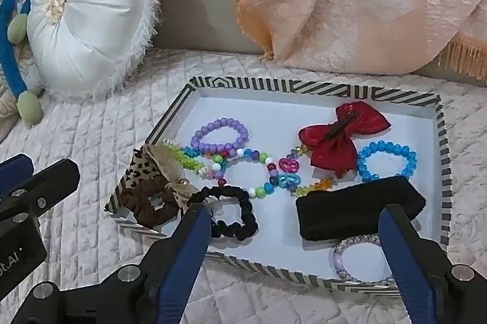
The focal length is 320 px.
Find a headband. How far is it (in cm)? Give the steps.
Position in the image: (354, 207)
Endpoints: (356, 184), (366, 235)
Size in pixels = sqrt((366 - 356)**2 + (235 - 184)**2) = 52 px
Real size ~ 4.6 cm
Distance from the camera = focal length * real size / size in pixels = 320 * 4.6 / 52 = 28.3 cm
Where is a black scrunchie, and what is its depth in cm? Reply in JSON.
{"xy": [231, 212], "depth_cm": 30.8}
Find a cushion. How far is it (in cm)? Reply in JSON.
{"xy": [93, 13], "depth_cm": 42.2}
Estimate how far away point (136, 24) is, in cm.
45.0
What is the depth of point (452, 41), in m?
0.357
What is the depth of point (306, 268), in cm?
25.8
